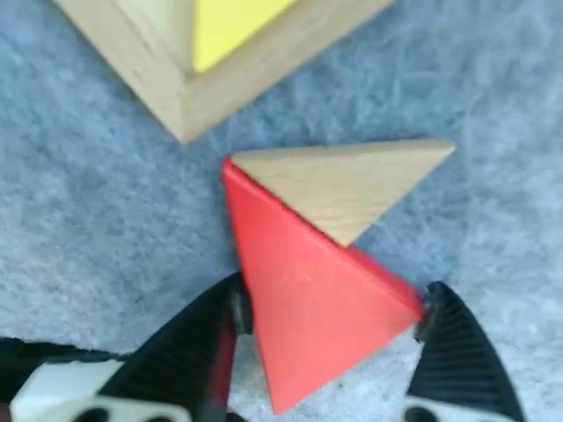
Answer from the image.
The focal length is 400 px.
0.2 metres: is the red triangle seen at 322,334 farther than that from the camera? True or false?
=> False.
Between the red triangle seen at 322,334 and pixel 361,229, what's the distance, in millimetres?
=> Roughly 34 millimetres in a straight line.
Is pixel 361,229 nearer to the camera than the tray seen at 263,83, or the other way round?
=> the tray seen at 263,83
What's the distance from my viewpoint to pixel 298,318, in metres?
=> It's 0.109 metres away.
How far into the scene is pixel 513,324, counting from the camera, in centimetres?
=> 10.8 centimetres, roughly.
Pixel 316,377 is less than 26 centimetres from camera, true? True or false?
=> True.
